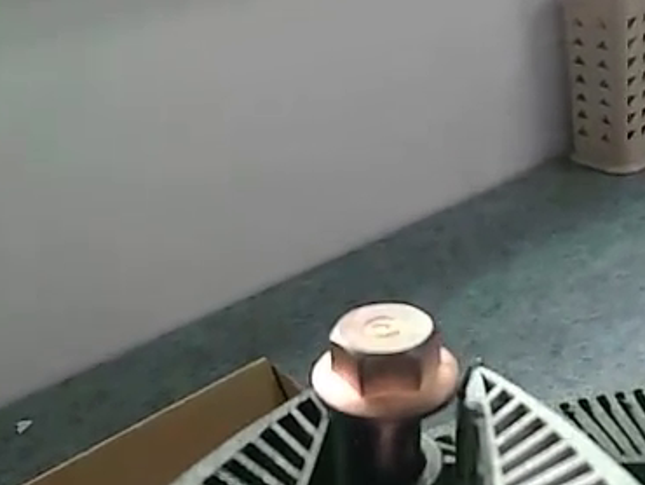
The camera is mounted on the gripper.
Measured from the camera, point column 77, row 243 is 0.504 metres away.
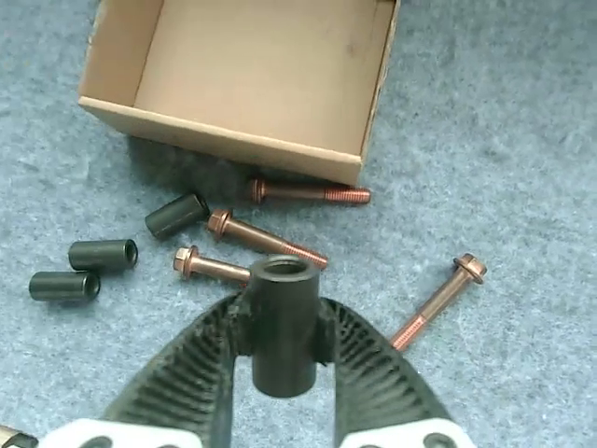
Measured from the camera, the box @ column 225, row 148 is 0.239 metres away.
